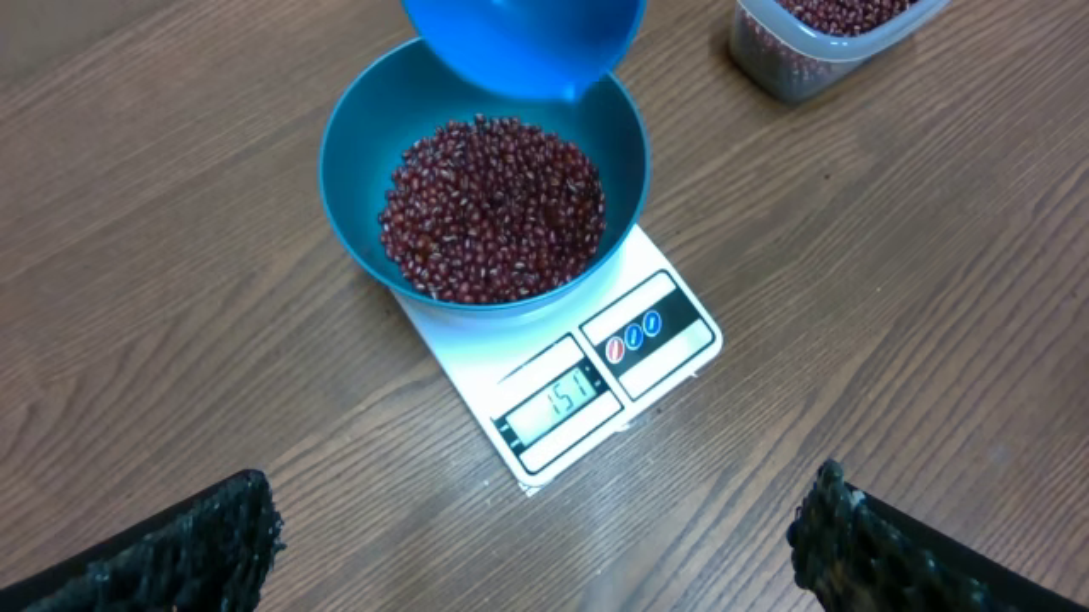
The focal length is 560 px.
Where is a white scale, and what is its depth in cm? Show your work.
Position in the image: (562, 368)
Edge pixels: (463, 396), (667, 260)
Size in the image = sqrt((667 - 463)^2 + (396 - 260)^2) = 245 px
Real size ≈ 15.1 cm
Distance from the camera = focal length * real size / size in the image = 560 * 15.1 / 245 = 34.5 cm
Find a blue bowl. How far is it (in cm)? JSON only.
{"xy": [405, 96], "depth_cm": 32.0}
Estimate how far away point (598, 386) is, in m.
0.33
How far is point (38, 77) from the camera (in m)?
0.41
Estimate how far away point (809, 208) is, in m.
0.39
